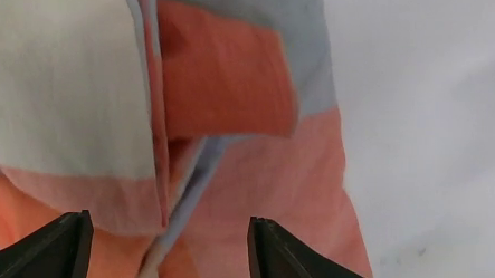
Question: Are the gripper fingertips closer than 25 millimeters to the rumpled cloth located at (196, 106)?
Answer: Nope.

